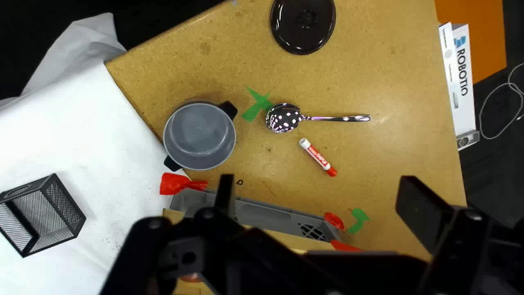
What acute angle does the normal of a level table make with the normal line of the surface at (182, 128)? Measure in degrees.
6

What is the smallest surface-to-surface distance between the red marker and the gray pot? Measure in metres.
0.145

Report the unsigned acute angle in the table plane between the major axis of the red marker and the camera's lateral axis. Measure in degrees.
46

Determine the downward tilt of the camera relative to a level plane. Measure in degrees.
65

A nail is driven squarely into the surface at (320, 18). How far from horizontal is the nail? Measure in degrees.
83

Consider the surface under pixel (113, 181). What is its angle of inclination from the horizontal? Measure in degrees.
2

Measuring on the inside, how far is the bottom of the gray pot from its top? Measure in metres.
0.056

